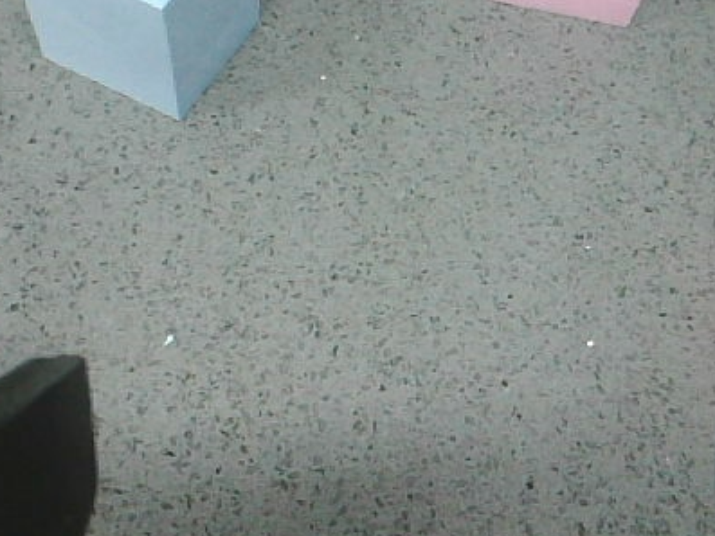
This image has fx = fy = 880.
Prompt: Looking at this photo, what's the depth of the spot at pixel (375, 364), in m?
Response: 0.295 metres.

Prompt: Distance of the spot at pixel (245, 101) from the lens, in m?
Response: 0.340 metres.

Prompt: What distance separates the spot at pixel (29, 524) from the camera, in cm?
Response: 8.9 centimetres.

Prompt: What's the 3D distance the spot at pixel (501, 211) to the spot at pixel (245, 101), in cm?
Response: 10.7 centimetres.

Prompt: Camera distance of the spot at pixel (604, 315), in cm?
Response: 31.0 centimetres.

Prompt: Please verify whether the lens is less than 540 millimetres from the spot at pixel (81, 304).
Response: Yes.

